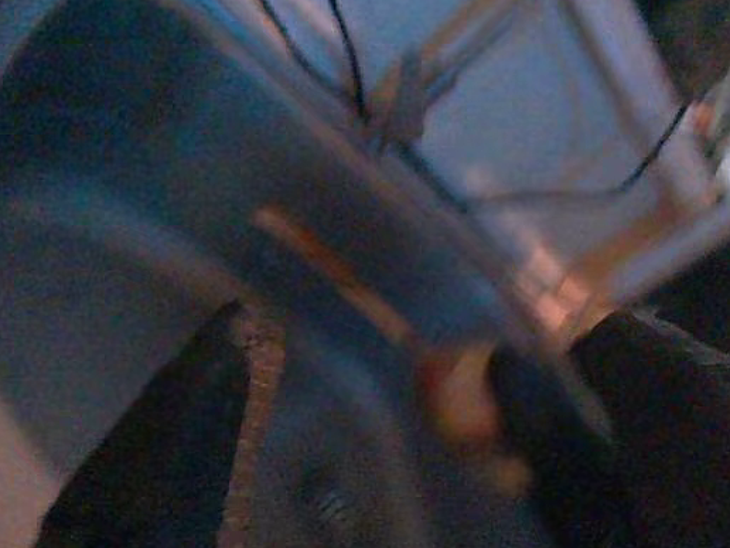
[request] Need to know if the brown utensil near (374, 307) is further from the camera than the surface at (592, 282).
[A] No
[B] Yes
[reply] A
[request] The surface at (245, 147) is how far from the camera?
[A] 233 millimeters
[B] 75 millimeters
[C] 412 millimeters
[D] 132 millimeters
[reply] C
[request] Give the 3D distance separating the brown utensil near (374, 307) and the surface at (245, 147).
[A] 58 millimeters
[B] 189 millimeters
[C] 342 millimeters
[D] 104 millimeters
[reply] B
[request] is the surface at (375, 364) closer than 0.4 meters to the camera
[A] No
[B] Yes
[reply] A
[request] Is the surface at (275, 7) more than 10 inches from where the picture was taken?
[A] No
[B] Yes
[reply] B
